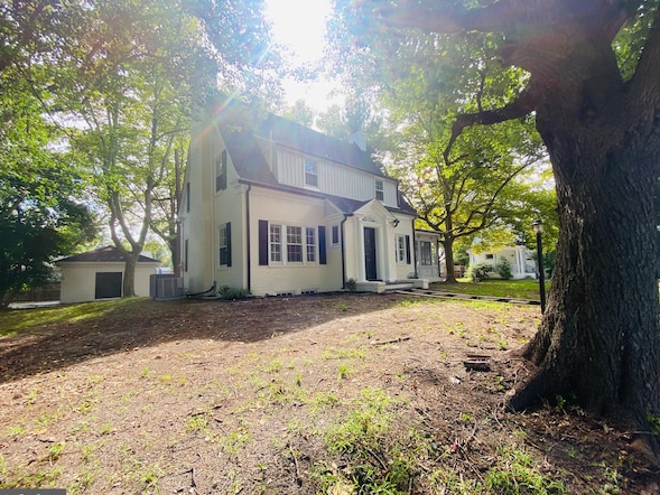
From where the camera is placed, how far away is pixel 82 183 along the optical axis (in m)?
14.2

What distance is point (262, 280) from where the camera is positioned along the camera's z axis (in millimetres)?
10796

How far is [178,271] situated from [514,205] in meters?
21.3

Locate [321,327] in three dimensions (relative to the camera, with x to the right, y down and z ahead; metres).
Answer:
(-0.17, 1.60, 5.96)

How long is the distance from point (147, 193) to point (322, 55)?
669 inches

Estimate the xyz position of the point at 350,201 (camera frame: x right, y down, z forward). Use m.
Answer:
(0.96, -2.15, 13.87)

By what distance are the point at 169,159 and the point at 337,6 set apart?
797 inches

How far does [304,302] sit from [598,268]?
7.39m

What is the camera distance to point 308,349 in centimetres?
452

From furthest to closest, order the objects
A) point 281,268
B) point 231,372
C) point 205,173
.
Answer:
1. point 205,173
2. point 281,268
3. point 231,372

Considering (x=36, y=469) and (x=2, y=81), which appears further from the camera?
(x=2, y=81)

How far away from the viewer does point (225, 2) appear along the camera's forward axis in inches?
242

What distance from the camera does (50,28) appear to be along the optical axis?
19.6 ft

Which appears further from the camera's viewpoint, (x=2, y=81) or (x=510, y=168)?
(x=510, y=168)

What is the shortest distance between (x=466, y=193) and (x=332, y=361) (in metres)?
18.7

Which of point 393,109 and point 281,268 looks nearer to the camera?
point 393,109

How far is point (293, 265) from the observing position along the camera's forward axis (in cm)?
1159

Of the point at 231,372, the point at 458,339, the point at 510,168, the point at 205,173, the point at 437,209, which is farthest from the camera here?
the point at 437,209

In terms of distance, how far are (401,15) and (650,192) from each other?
324 cm

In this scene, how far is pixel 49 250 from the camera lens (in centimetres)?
1819

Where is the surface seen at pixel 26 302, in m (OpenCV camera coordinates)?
(-20.84, 3.82, 21.16)

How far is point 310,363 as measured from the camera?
3.90m

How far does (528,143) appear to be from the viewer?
47.2 feet
